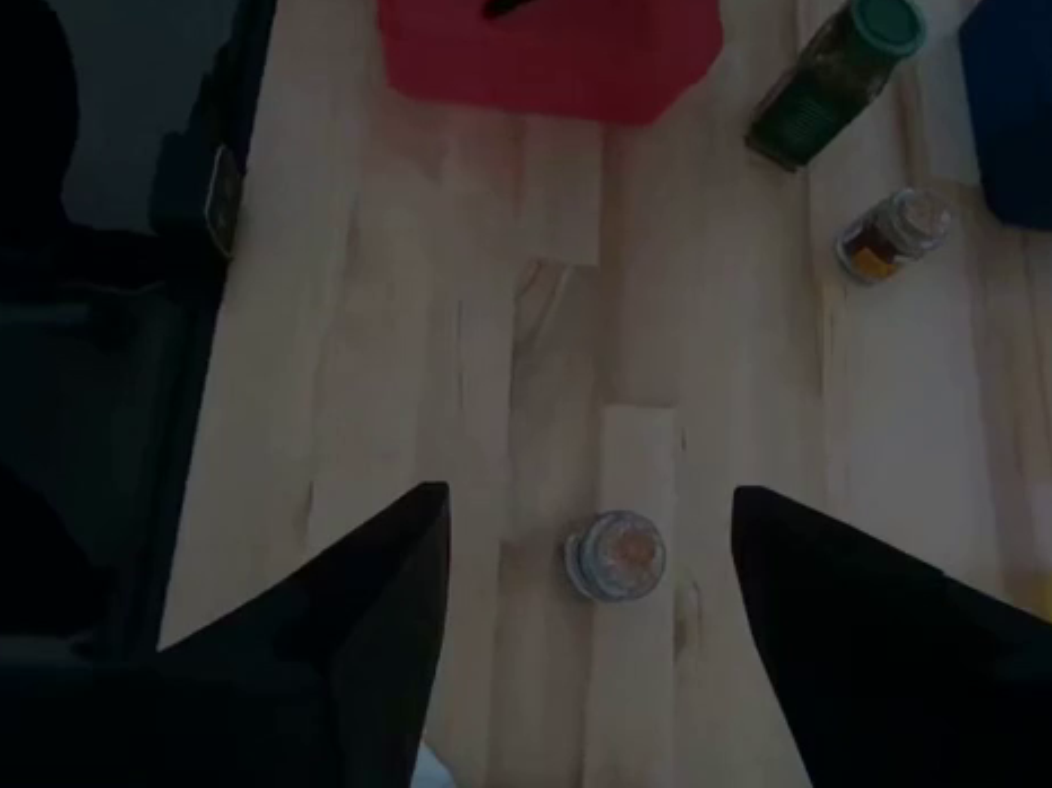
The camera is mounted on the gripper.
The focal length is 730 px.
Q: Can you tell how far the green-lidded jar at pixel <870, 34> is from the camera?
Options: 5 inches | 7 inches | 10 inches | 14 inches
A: 14 inches
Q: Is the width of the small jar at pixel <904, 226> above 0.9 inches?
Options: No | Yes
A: Yes
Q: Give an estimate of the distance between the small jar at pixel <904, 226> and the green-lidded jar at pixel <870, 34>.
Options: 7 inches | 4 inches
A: 4 inches
